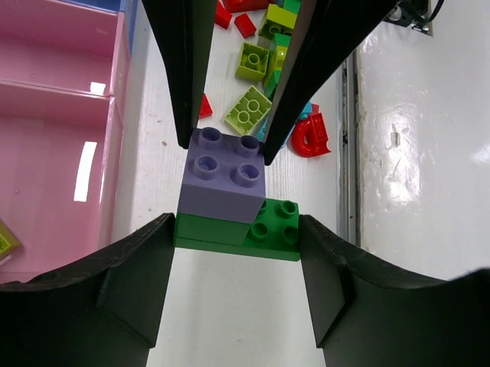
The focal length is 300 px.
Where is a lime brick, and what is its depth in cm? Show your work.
Pixel: (254, 56)
Opposite edges: (249, 78), (256, 46)
Apparent size = √((256 - 249)² + (78 - 46)²) = 33 px
Actual size ≈ 3.7 cm
Distance from the camera = focal length × actual size / apparent size = 300 × 3.7 / 33 = 33.6 cm
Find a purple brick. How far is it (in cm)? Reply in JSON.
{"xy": [223, 181], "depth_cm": 11.1}
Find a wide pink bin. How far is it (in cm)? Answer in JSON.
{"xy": [65, 53], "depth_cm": 29.5}
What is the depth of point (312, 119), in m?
0.346
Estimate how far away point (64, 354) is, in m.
0.064
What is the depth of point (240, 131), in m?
0.333
